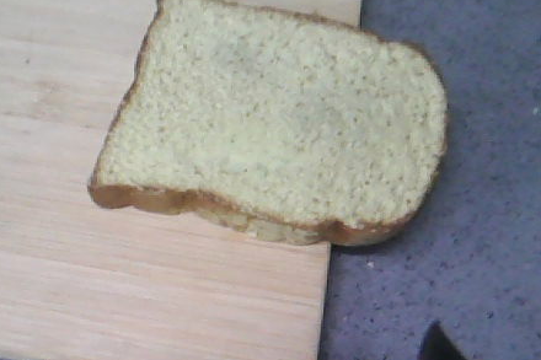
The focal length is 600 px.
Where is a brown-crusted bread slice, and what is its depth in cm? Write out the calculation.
Position in the image: (285, 127)
Edges: (126, 94), (440, 158)
Apparent size = sqrt((440 - 126)^2 + (158 - 94)^2) = 320 px
True size: about 13.8 cm
Depth = focal length * true size / apparent size = 600 * 13.8 / 320 = 25.9 cm
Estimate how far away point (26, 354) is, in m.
0.241
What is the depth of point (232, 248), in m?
0.258
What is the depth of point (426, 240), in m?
0.275
